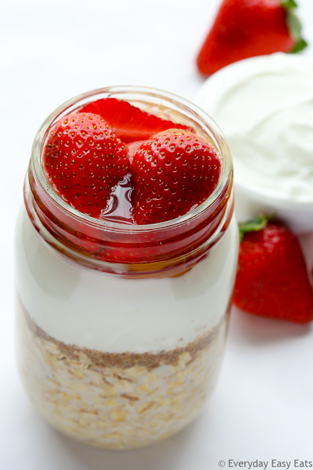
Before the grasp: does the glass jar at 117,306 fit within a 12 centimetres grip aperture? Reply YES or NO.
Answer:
YES.
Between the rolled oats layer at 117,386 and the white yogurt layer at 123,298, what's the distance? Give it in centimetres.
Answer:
Roughly 4.6 centimetres in a straight line.
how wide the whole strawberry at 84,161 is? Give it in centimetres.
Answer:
Probably around 2.8 centimetres.
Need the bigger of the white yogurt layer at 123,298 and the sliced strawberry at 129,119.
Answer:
The white yogurt layer comes out bigger.
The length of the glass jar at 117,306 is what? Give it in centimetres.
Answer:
Best guess, 13.2 centimetres.
